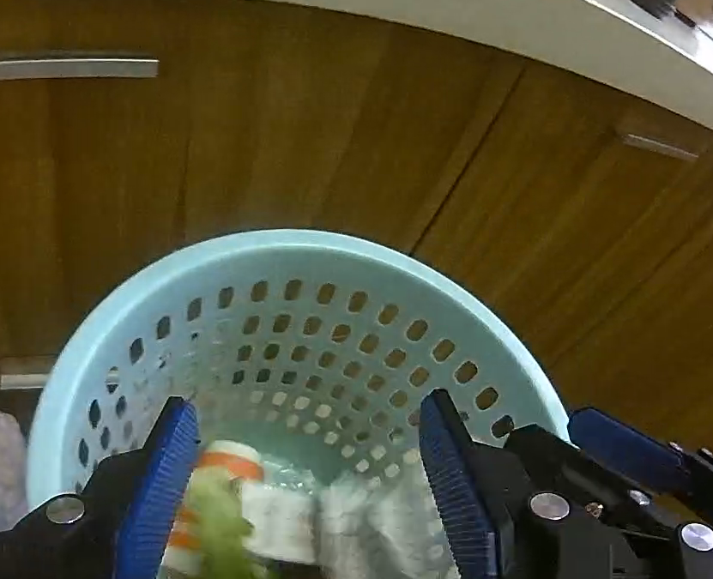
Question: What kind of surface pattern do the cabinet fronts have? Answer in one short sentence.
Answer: They have a brown wood-grain pattern.

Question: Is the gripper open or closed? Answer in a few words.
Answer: It is open.

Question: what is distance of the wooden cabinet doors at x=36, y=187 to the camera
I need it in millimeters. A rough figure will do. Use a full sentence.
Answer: The depth at the wooden cabinet doors at x=36, y=187 is 266 millimetres.

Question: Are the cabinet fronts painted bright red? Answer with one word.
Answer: No

